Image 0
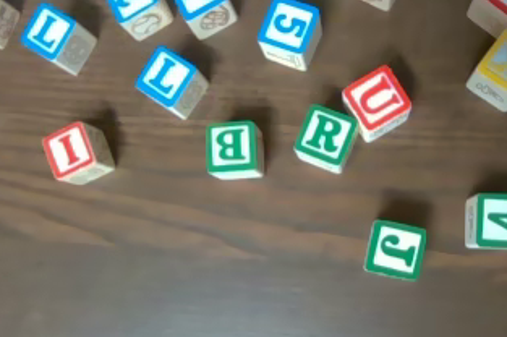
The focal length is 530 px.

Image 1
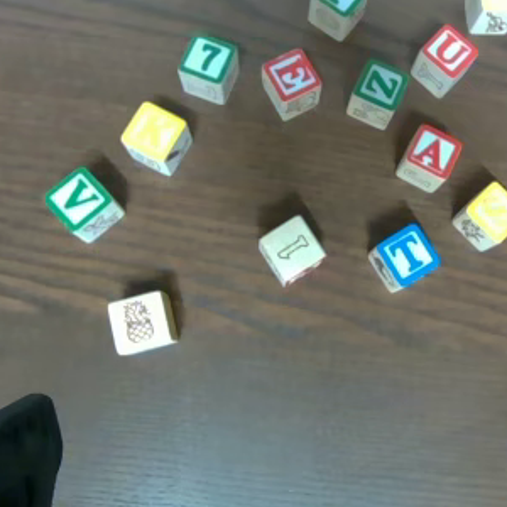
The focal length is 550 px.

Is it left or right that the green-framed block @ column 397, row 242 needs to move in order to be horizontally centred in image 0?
left
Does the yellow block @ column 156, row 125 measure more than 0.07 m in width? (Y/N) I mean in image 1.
N
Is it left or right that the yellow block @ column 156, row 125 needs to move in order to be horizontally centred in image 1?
right
